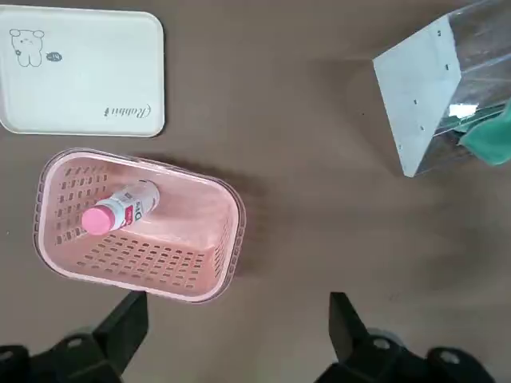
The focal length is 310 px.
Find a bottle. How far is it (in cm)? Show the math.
Position in the image: (116, 211)
Edge pixels: (113, 194), (128, 224)
Apparent size = sqrt((128 - 113)**2 + (224 - 194)**2) = 34 px
Physical size ~ 5.0 cm
Depth = focal length * physical size / apparent size = 310 * 5.0 / 34 = 45.6 cm
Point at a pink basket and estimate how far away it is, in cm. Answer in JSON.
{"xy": [178, 254], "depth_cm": 60.1}
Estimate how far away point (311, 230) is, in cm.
64.1
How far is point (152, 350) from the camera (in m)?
0.675
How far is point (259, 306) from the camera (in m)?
0.666
